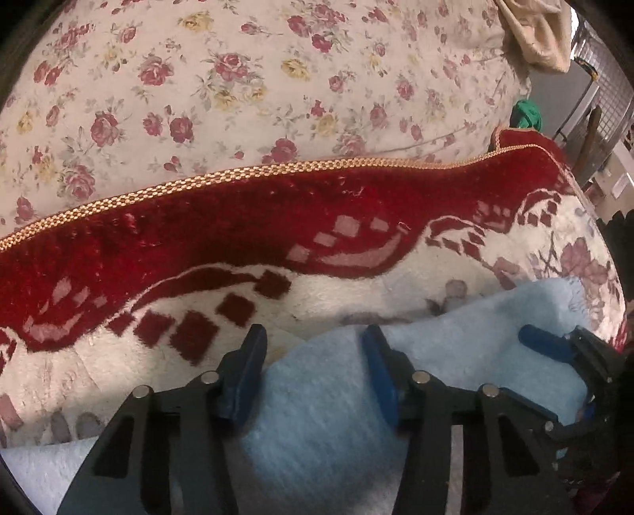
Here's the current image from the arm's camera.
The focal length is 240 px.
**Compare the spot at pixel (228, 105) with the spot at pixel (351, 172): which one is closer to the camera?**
Should be the spot at pixel (228, 105).

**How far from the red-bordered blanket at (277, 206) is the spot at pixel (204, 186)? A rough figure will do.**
It's about 7 cm.

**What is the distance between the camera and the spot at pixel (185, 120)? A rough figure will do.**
Its depth is about 14 cm.

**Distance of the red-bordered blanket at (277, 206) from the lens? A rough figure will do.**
About 21 cm from the camera.

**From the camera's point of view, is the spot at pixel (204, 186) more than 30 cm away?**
nope

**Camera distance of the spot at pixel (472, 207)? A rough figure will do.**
About 31 cm from the camera.

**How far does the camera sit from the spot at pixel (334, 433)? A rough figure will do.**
Estimated at 8 cm.

